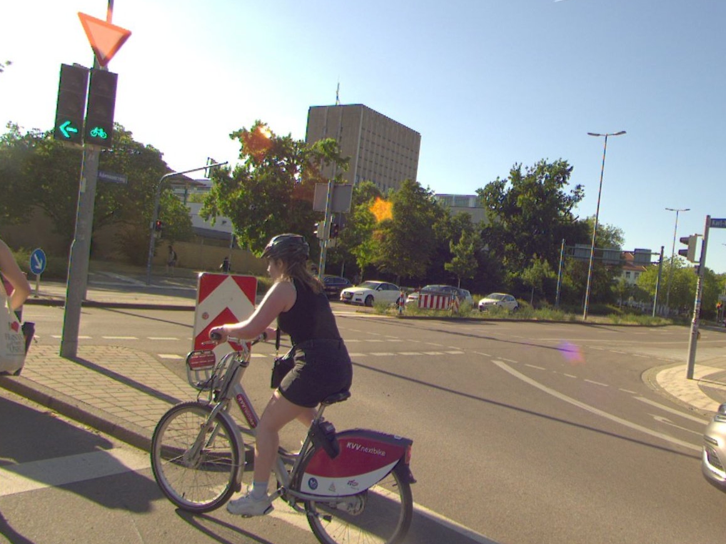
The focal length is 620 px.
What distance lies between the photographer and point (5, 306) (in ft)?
11.3

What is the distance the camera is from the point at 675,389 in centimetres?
1145

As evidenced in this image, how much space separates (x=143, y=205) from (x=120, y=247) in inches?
646

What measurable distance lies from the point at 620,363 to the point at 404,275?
49.0 metres

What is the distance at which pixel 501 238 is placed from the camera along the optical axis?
7818 cm

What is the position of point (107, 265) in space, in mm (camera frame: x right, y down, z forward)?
(-15725, -330, 41343)

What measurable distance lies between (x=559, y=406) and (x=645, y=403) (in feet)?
7.01

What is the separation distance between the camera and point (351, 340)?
347cm

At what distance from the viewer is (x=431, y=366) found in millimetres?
10964

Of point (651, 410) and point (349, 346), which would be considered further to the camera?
point (651, 410)

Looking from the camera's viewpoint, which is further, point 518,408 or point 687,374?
point 687,374

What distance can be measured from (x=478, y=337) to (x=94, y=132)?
12.8m

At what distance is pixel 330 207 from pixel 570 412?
15.0 meters

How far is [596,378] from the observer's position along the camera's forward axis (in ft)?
39.1

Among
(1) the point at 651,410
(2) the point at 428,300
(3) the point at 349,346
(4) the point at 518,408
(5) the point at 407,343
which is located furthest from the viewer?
(2) the point at 428,300

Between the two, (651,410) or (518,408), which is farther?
(651,410)

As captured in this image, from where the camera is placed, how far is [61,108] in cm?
733

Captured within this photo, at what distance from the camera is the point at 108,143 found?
7.37 m

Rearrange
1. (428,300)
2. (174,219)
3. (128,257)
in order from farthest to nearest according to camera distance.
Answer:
(128,257)
(174,219)
(428,300)

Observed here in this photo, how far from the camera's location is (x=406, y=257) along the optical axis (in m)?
64.6

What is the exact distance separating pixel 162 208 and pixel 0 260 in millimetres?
34302

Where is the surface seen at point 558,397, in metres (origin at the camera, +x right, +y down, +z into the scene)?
(3.15, 1.95, 9.57)

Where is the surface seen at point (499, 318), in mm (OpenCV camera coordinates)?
(6621, 2168, 29085)
